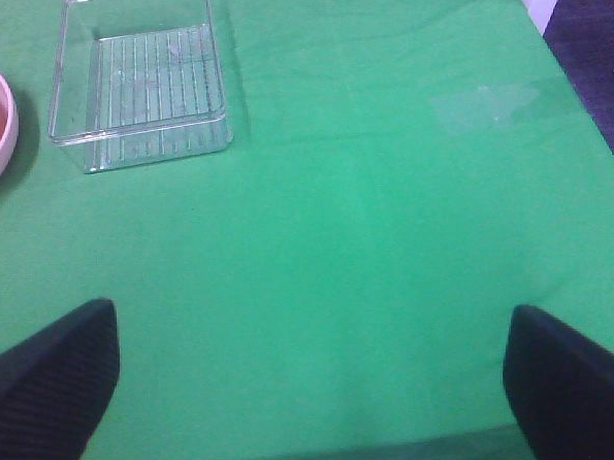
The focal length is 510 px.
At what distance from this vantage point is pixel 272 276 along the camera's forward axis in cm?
36.4

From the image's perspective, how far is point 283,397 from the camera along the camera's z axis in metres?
0.32

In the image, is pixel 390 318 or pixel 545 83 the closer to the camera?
pixel 390 318

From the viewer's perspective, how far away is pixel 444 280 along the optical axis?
0.36m

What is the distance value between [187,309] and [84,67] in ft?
0.89

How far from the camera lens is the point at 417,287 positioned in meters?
0.36

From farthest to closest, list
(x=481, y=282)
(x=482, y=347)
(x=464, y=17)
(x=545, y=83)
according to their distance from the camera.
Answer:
(x=464, y=17) > (x=545, y=83) > (x=481, y=282) > (x=482, y=347)

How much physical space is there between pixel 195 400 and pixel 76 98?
0.28 metres

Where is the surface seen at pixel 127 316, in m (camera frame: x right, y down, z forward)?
(-0.120, 0.058, 0.354)

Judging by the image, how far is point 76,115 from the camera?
437 millimetres

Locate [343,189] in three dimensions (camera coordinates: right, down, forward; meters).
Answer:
(0.028, -0.032, 0.402)

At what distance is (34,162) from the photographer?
1.410 feet

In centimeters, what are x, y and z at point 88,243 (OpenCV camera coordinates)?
(-16.1, 1.0, 38.6)

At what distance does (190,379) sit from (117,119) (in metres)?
0.24

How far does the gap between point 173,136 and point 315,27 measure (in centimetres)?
20.3

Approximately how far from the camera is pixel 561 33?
1412 mm

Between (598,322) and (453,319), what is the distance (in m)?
0.09

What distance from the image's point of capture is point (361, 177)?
407mm

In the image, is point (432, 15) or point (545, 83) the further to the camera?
point (432, 15)

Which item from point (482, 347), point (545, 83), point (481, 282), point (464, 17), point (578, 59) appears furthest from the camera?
point (578, 59)

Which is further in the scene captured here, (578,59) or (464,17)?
(578,59)

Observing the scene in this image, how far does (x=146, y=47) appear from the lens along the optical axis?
0.51 metres

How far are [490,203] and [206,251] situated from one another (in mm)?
215
